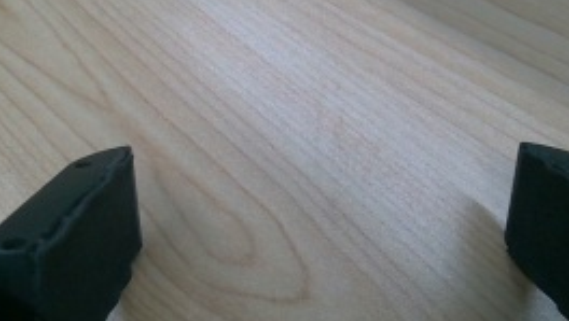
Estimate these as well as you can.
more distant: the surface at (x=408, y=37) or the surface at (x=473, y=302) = the surface at (x=408, y=37)
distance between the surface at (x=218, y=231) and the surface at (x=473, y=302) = 2.3in
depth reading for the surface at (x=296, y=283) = 4.2in
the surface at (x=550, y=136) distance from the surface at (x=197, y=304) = 3.8in
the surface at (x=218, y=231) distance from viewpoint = 4.4in
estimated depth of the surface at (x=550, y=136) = 4.7in
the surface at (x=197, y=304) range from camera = 4.1in
